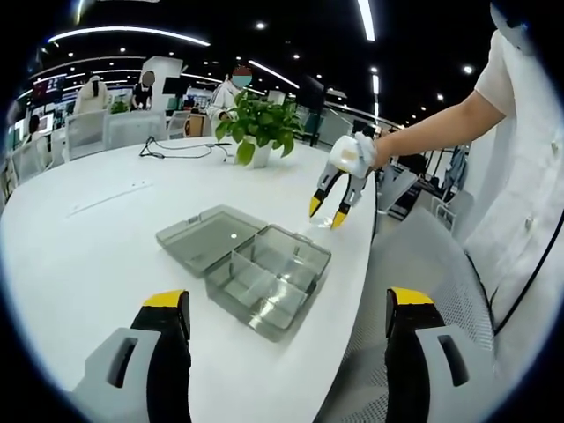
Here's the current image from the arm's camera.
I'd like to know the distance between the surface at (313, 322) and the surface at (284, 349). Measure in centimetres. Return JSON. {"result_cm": 5.9}
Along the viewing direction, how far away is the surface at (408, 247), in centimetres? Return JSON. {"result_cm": 29.4}
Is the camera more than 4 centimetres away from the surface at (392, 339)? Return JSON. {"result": true}
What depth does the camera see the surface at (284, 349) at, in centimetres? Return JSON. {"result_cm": 17.1}
